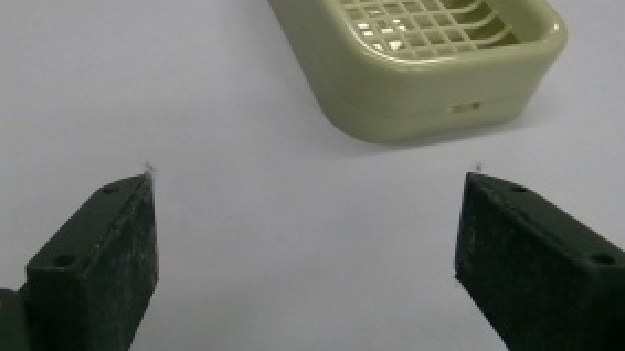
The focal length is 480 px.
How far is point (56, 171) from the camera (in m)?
0.153
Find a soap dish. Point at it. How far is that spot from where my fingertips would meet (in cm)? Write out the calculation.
Where the fingertips would meet: pixel (299, 210), depth ≈ 11.4 cm
Soap dish: pixel (409, 18), depth ≈ 18.3 cm
Ahead = object depth − fingertip depth = 18.3 − 11.4 = 6.9 cm
Right of the fingertips ≈ 4.8 cm
Down from the fingertips ≈ -6.9 cm
Distance = √(ahead² + right² + down²) = √(6.9² + 4.8² + (-6.9)²) = 10.9 cm
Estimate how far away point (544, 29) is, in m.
0.163
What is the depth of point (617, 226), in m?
0.154
